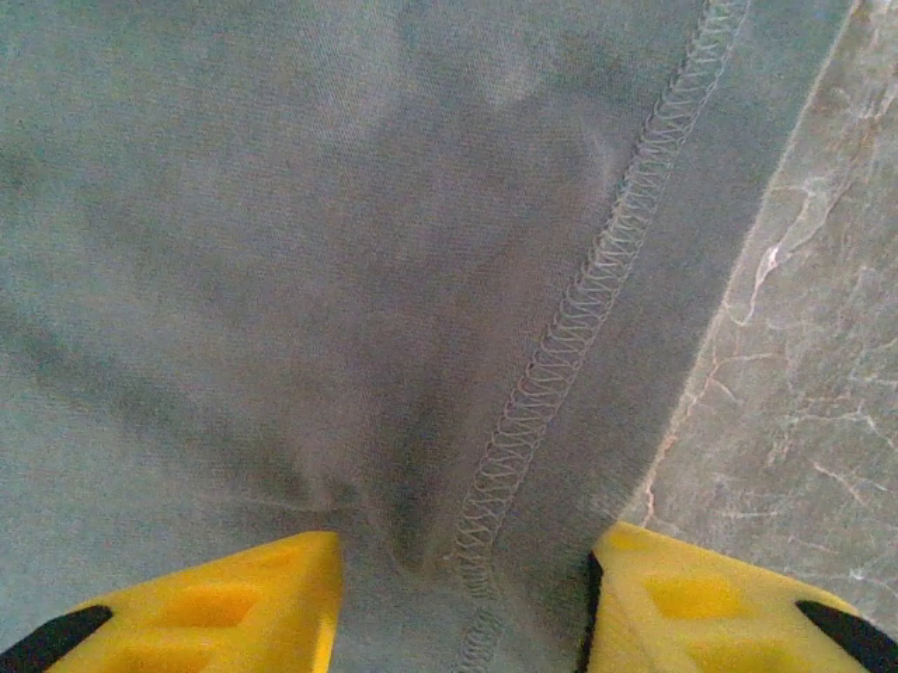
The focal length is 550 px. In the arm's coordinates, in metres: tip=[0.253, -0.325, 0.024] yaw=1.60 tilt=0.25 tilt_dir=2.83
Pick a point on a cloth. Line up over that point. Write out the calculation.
Cloth: pixel (329, 283)
Going straight down, the gripper lands at: (449, 541)
Offset right in the image ≈ -0.019 m
Offset up in the image ≈ 0.044 m
Image right, in the arm's axes = (cos(yaw), sin(yaw)) = (cos(1.60), sin(1.60)) = (-0.029, 1.000)
Image up, in the arm's axes = (-sin(yaw), cos(yaw)) = (-1.000, -0.029)
Move = offset right × image right + offset up × image up = -0.019 × (-0.029, 1.000) + 0.044 × (-1.000, -0.029) = (-0.043, -0.020) m
New position = tip + move = (0.253, -0.325) + (-0.043, -0.020) = (0.210, -0.345) m
Distance to move = √((-0.043)² + (-0.020)²) = 0.047 m
Lined up before the move (within 0.02 m)? 0.047 ≥ 0.02, so no
